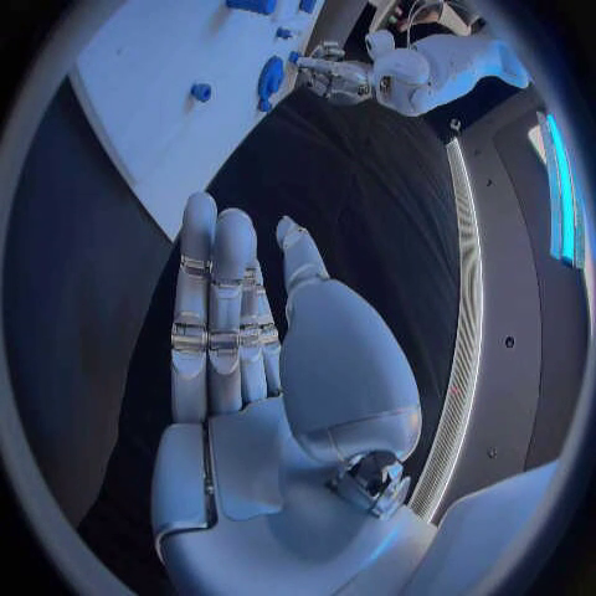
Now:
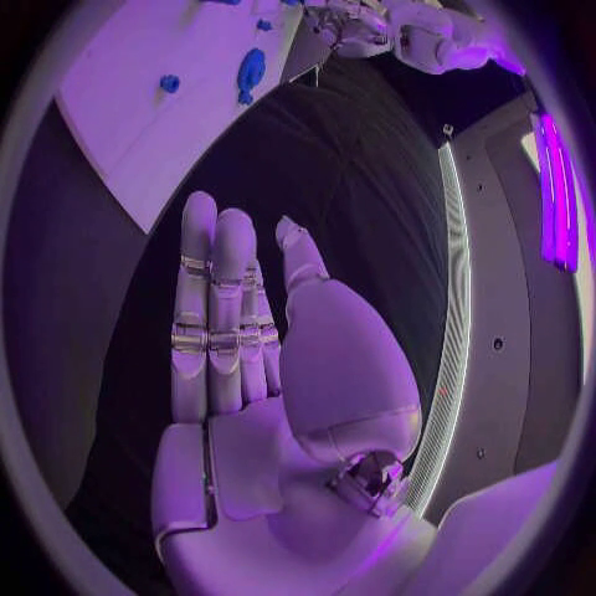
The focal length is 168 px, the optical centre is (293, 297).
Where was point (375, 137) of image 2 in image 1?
[384, 136]
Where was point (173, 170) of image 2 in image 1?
[198, 177]
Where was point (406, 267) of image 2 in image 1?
[418, 266]
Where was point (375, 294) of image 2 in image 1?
[388, 294]
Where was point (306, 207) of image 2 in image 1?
[319, 209]
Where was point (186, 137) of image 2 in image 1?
[211, 144]
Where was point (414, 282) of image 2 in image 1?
[426, 281]
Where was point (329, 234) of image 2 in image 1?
[343, 235]
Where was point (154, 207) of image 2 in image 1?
[180, 214]
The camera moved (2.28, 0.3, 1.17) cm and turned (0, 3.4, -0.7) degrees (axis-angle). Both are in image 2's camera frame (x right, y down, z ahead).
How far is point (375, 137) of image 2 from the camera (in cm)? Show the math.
Same point in image 1: (384, 136)
Lens distortion: too large to triangulate
Depth ≈ 90.7 cm
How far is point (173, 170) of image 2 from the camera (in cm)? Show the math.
Same point in image 1: (198, 177)
Lens distortion: too large to triangulate
Depth ≈ 17.1 cm
